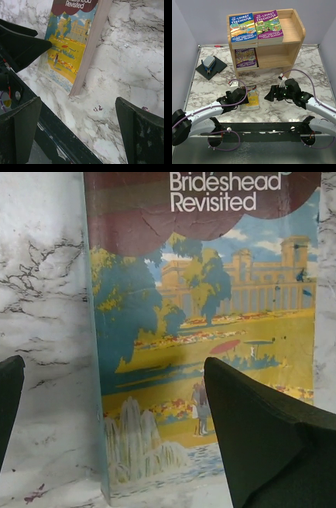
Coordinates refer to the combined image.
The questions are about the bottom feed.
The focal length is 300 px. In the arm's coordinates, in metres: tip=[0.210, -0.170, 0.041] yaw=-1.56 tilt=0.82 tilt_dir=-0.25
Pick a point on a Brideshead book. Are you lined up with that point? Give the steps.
Brideshead book: at (202, 330)
Going straight down, the gripper lands at: (110, 361)
Offset right in the image ≈ 0.051 m
Offset up in the image ≈ 0.015 m
Image right, in the arm's axes = (cos(yaw), sin(yaw)) = (cos(-1.56), sin(-1.56)) = (0.011, -1.000)
Image up, in the arm's axes = (-sin(yaw), cos(yaw)) = (1.000, 0.011)
Move = offset right × image right + offset up × image up = 0.051 × (0.011, -1.000) + 0.015 × (1.000, 0.011) = (0.016, -0.051) m
New position = tip + move = (0.210, -0.170) + (0.016, -0.051) = (0.226, -0.221) m
Distance to move = √(0.016² + (-0.051)²) = 0.053 m
Lined up (within 0.02 m)? 0.053 ≥ 0.02, so no
